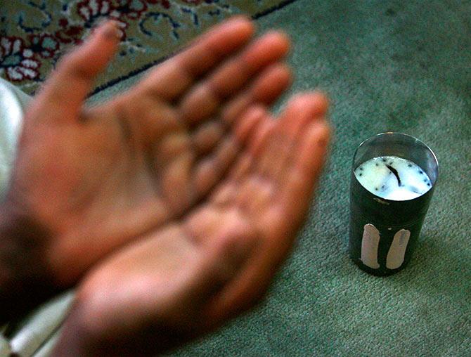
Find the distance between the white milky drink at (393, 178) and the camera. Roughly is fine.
Relative to the camera, the white milky drink at (393, 178) sits at a depth of 847 mm.

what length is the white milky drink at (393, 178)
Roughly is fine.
The estimated length of the white milky drink at (393, 178) is 66 mm.

